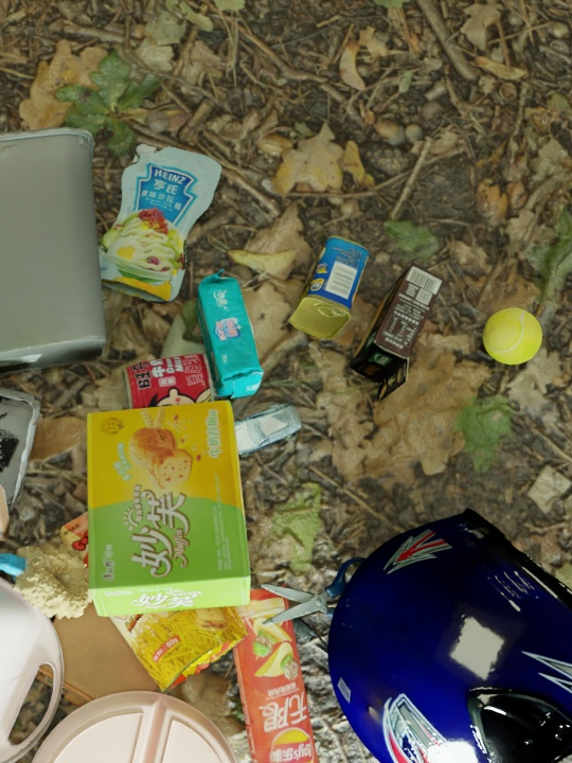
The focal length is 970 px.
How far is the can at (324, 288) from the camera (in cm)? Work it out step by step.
Edge pixels: (355, 242), (310, 336)
True span ≈ 11.7 cm
Span in the image = √((355 − 310)² + (336 − 242)²) = 104 px
Depth = focal length × true span / span in the image = 970 × 11.7 / 104 = 109.1 cm
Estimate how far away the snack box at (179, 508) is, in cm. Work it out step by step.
Edge pixels: (168, 405), (168, 611)
True span ≈ 21.2 cm
Span in the image = 611 − 405 = 206 px
Depth = focal length × true span / span in the image = 970 × 21.2 / 206 = 99.8 cm
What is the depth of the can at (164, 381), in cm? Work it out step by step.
Edge pixels: (127, 387), (210, 376)
True span ≈ 9.3 cm
Span in the image = √((210 − 127)² + (387 − 376)²) = 84 px
Depth = focal length × true span / span in the image = 970 × 9.3 / 84 = 107.4 cm
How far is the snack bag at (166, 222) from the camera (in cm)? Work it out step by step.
Edge pixels: (180, 149), (128, 294)
True span ≈ 18.0 cm
Span in the image = √((180 − 128)² + (294 − 149)²) = 154 px
Depth = focal length × true span / span in the image = 970 × 18.0 / 154 = 113.4 cm
